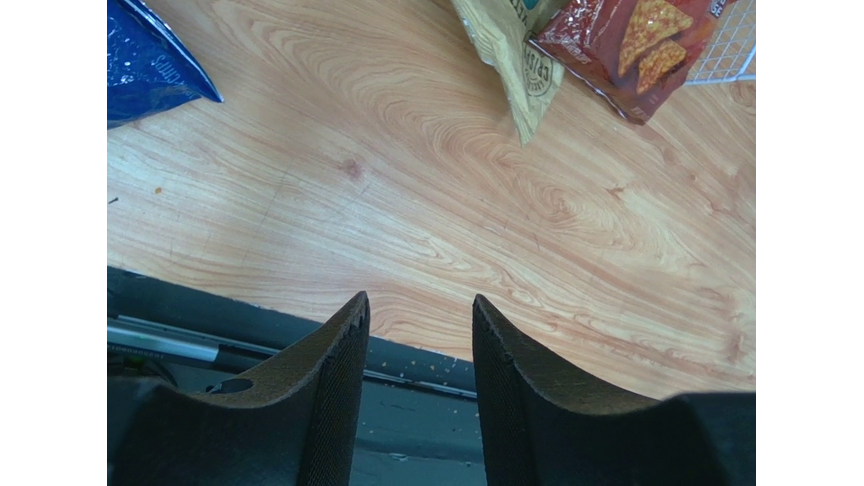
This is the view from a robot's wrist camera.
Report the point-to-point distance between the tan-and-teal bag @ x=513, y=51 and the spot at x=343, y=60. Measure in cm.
11.1
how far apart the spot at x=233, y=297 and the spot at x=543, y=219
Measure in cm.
26.5
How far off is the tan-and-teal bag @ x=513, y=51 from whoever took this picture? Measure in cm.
28.5
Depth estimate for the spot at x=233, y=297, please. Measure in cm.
30.0
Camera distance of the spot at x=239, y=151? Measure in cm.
27.7
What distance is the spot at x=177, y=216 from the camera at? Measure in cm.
27.2
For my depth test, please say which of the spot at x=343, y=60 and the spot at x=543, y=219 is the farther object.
spot at x=543, y=219
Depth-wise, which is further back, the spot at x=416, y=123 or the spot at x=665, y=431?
spot at x=416, y=123
